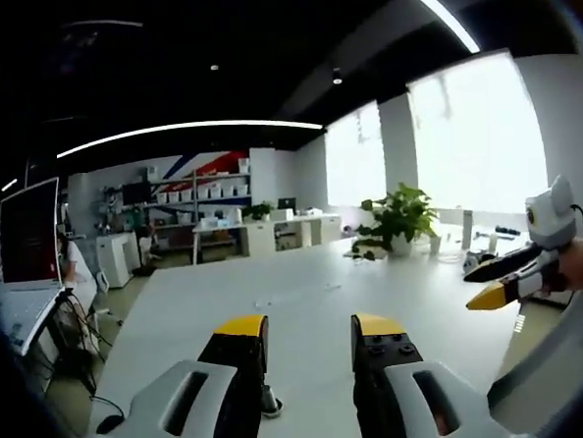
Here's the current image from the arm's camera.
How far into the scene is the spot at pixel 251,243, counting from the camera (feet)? Around 10.0 ft
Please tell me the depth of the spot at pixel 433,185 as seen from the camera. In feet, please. Around 7.1 ft
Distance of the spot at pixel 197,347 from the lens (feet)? Around 1.3 ft
